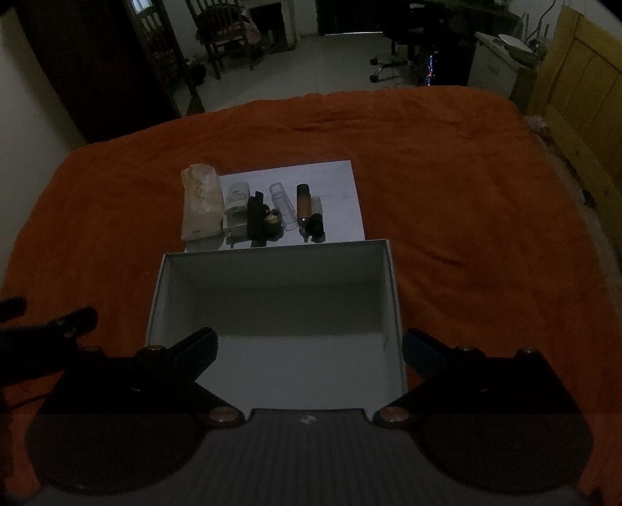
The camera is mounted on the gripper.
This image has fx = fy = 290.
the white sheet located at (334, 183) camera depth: 61.5 centimeters.
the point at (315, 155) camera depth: 69.8 centimeters.
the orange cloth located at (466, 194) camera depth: 58.3 centimeters.
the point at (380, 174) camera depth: 64.1 centimeters.
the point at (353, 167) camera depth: 66.1 centimeters.
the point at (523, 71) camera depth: 64.7 centimeters.
